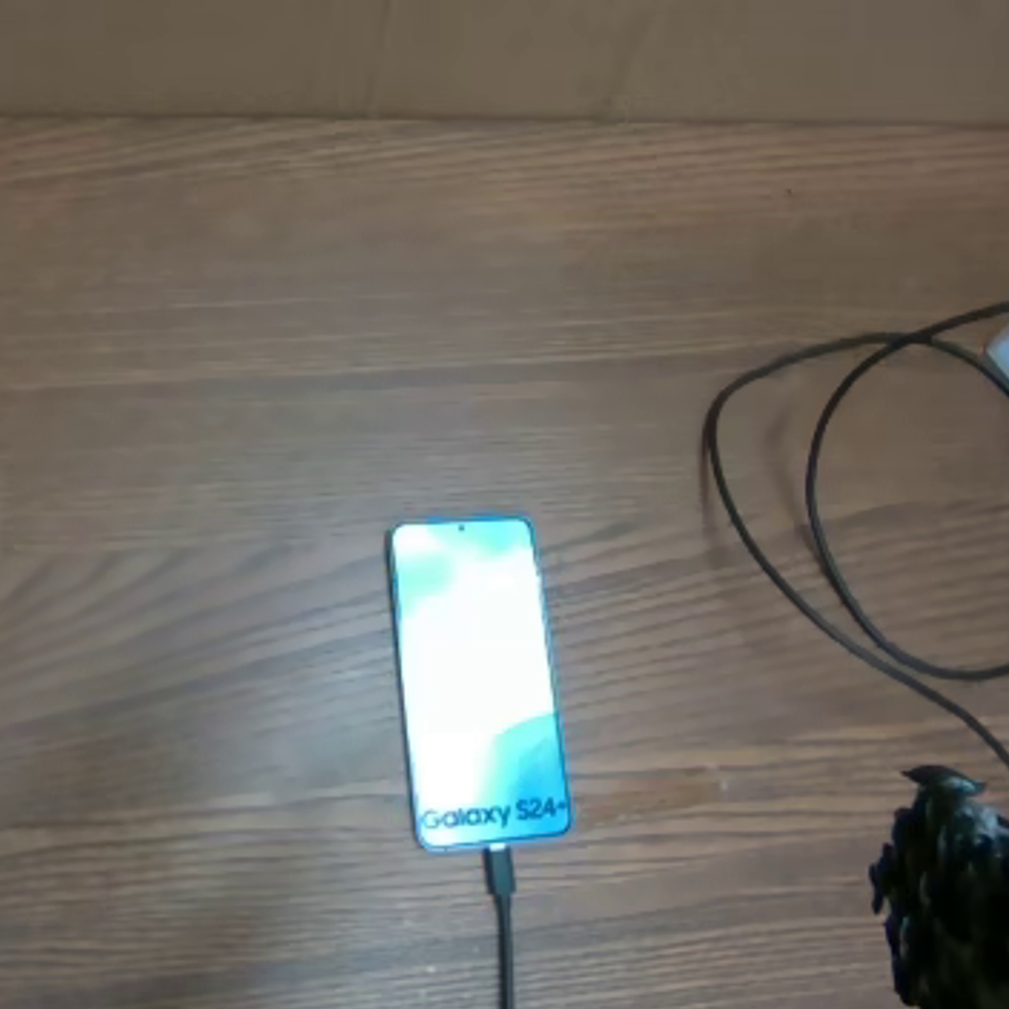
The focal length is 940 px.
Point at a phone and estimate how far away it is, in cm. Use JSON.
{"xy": [474, 649], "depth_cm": 46.0}
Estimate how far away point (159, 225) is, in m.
0.508
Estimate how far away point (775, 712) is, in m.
0.481
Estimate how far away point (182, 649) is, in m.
0.446
